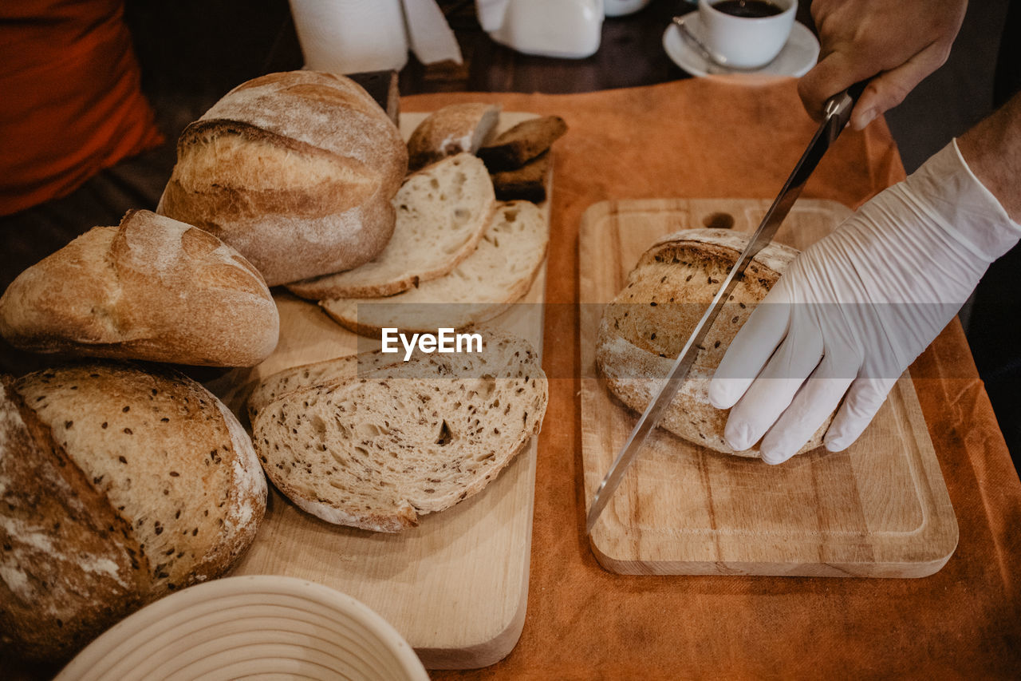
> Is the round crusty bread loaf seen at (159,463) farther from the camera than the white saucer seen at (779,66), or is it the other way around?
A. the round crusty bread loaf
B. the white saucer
B.
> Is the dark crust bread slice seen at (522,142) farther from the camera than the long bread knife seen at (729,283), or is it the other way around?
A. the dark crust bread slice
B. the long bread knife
A.
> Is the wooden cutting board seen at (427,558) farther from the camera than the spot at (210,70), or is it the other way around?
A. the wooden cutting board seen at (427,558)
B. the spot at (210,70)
B.
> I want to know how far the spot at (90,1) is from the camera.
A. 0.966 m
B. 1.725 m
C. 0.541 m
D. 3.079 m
C.
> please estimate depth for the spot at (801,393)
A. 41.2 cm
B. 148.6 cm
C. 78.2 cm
A.
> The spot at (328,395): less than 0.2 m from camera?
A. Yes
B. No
B.
